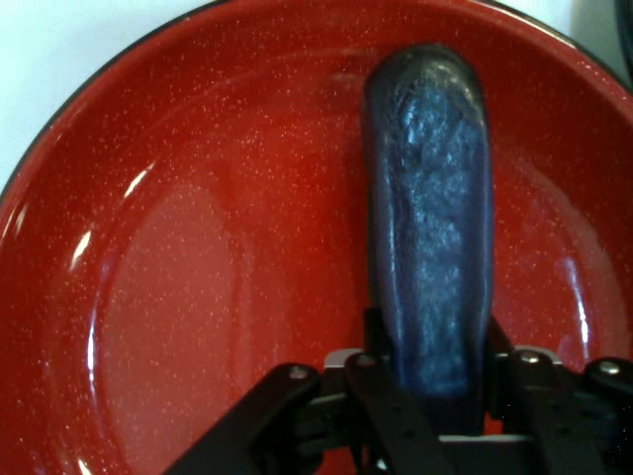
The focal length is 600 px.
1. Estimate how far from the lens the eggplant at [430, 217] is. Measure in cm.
15.8 cm
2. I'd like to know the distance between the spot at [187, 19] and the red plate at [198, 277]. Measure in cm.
9.0 cm
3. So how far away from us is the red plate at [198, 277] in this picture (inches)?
8.8 in
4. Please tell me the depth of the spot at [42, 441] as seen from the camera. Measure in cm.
20.3 cm
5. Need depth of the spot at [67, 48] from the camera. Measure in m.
0.249 m
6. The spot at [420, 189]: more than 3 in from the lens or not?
Yep
